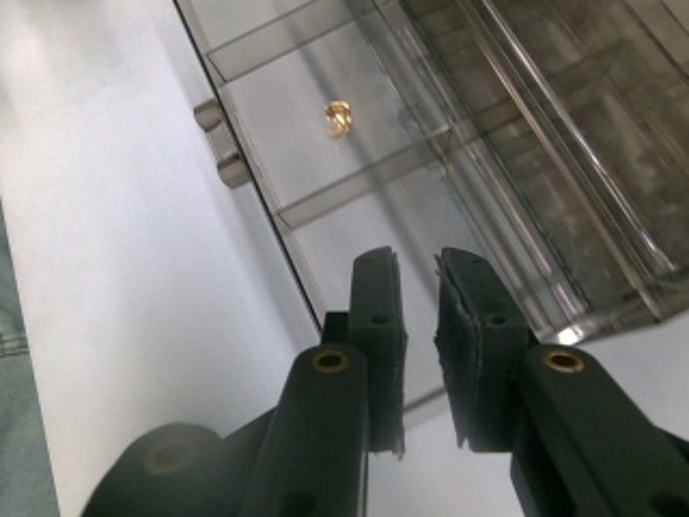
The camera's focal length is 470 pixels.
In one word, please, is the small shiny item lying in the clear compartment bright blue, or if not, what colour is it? Gold
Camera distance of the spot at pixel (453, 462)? approx. 0.200 meters
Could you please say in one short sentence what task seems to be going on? The gripper seems to be handling a clear compartmented drawer or the small shiny item inside it.
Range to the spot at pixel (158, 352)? approx. 0.231 meters
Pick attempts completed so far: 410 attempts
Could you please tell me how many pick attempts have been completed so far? 410 attempts
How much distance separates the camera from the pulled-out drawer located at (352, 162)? approx. 0.246 meters
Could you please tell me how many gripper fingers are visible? Two fingers
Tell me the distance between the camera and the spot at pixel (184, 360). approx. 0.229 meters
